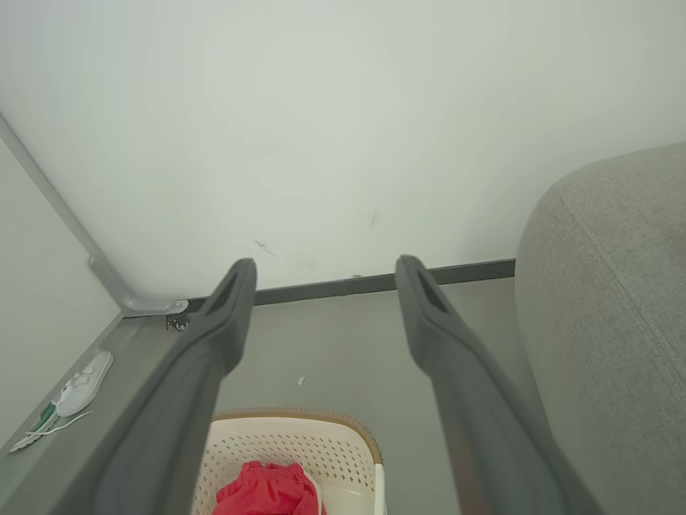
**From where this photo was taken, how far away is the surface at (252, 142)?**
About 63.3 cm

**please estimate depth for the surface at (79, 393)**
About 74.8 cm

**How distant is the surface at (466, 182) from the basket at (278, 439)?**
About 50.7 cm

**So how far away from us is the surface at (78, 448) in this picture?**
About 67.2 cm

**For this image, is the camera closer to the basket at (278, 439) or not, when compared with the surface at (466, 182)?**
Yes

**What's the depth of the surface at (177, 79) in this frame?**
About 57.8 cm

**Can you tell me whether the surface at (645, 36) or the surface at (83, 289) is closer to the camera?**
The surface at (645, 36)

